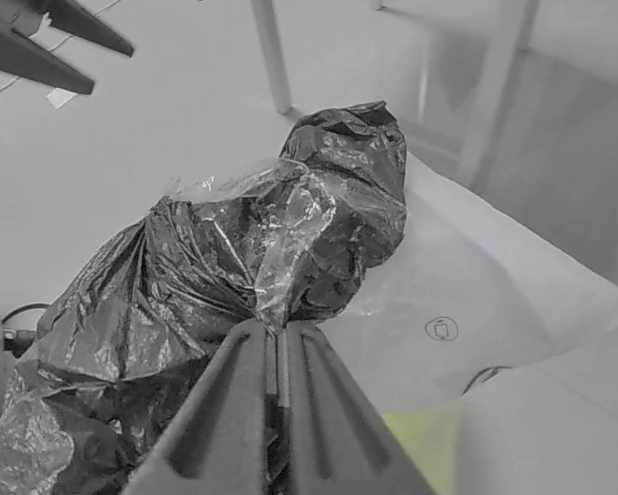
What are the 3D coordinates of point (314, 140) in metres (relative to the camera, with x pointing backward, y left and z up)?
(-0.103, -0.002, 0.027)

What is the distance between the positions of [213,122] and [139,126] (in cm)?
15.1

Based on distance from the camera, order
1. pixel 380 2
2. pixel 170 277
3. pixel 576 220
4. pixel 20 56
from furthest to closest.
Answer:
pixel 380 2 → pixel 576 220 → pixel 20 56 → pixel 170 277

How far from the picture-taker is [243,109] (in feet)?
2.275

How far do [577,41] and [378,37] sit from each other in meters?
0.421

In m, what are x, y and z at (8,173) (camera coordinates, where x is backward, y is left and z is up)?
(-0.691, 0.606, 0.112)

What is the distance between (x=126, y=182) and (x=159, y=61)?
33.0 centimetres

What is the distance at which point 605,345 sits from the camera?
0.453 m

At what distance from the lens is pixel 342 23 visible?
0.776 meters

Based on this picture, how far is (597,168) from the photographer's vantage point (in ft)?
1.813

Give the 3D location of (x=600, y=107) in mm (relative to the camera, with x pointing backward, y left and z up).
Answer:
(-598, -513, 203)

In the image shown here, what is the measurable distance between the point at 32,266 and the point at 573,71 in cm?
101.2

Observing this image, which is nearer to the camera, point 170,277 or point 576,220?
point 170,277

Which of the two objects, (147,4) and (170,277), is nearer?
(170,277)

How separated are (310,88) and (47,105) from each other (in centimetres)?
60.6

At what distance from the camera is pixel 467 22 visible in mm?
736

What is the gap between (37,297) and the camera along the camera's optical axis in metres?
0.568

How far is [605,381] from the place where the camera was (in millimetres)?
434

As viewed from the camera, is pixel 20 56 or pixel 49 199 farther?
pixel 49 199

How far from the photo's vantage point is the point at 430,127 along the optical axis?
24.67 inches

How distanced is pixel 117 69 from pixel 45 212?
382 mm

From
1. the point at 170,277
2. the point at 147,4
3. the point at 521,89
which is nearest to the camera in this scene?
the point at 170,277

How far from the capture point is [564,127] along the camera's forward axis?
0.592m
